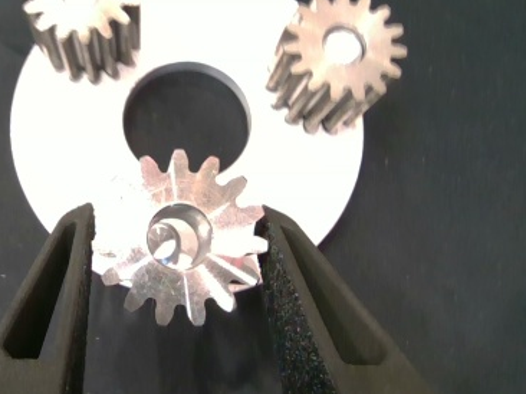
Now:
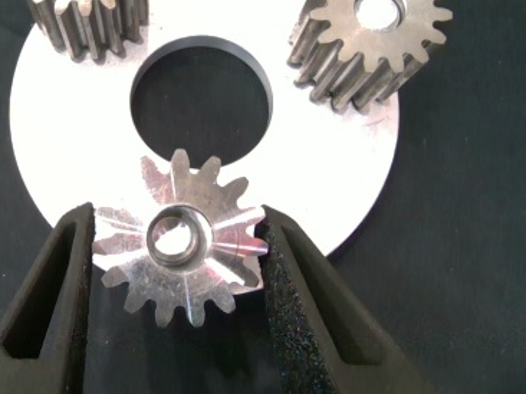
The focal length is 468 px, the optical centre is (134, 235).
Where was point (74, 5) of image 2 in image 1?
[74, 33]
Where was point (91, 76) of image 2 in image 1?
[87, 95]
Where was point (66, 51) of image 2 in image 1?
[65, 71]
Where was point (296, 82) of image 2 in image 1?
[273, 105]
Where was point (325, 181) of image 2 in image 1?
[297, 195]
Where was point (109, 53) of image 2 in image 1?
[104, 75]
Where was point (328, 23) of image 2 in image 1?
[299, 56]
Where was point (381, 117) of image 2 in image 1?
[348, 138]
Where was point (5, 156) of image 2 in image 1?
[5, 165]
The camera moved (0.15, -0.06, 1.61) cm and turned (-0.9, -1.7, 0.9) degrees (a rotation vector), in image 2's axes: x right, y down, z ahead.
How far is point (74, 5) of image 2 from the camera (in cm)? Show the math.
Same point in image 1: (74, 33)
Lens distortion: small
Without the rotation = (74, 33) rotated by (0.9, 1.7, -0.9) degrees = (84, 26)
Disparity in y = 26 - 5 = 21 px
Pixels from centre = 26 - 235 = -209 px
Depth = (focal length * move down - pixels from centre * move ahead) / disparity = (468 * (-0.06) - (-209) * 1.61) / 21 = (-28.08 - (-336.49)) / 21 = 308.41 / 21 = 14.7 cm
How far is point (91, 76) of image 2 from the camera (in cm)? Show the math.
Same point in image 1: (87, 95)
Lens distortion: small
Without the rotation = (87, 95) rotated by (0.9, 1.7, -0.9) degrees = (99, 88)
Disparity in y = 88 - 76 = 12 px
Pixels from centre = 88 - 235 = -147 px
Depth = (focal length * move down - pixels from centre * move ahead) / disparity = (468 * (-0.06) - (-147) * 1.61) / 12 = (-28.08 - (-236.67)) / 12 = 208.59 / 12 = 17.4 cm
